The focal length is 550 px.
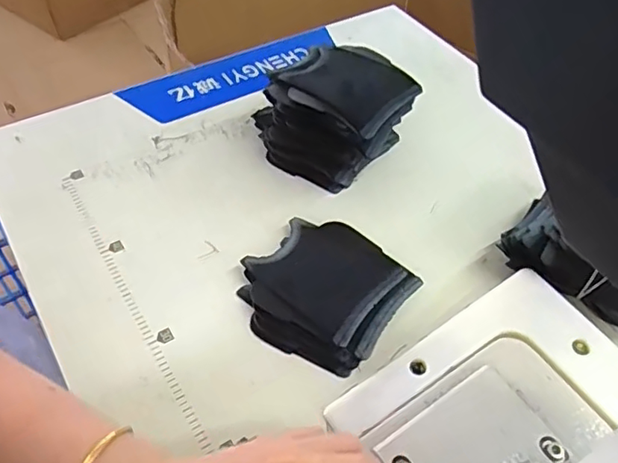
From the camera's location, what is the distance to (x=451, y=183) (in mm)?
540

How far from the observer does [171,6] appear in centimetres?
95.8

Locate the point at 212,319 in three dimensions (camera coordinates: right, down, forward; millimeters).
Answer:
(-75, 68, 430)

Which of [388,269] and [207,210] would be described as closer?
[388,269]

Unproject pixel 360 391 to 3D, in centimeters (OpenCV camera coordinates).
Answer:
(3.6, 11.3, 39.1)

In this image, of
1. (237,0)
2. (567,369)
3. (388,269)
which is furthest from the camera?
(237,0)

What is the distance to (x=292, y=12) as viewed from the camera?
47.69 inches

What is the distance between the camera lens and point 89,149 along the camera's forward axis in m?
0.536

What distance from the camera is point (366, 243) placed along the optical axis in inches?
18.63

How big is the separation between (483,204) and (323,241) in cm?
16.3

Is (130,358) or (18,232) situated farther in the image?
(18,232)

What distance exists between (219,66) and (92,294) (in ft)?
1.040

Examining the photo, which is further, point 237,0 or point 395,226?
point 237,0

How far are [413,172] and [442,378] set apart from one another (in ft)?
0.741

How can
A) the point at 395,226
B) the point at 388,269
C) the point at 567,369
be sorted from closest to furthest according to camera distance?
the point at 567,369 < the point at 388,269 < the point at 395,226

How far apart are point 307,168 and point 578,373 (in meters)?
0.282

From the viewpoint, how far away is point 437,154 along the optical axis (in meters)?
0.571

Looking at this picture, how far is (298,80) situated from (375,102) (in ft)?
0.236

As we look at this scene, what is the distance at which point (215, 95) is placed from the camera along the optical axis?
609 mm

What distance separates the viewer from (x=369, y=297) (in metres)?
0.426

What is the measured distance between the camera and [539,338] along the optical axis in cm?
40.6

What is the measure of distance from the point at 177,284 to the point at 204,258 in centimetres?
3.2

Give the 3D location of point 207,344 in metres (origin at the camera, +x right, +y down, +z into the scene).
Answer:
(-0.076, 0.085, 0.417)
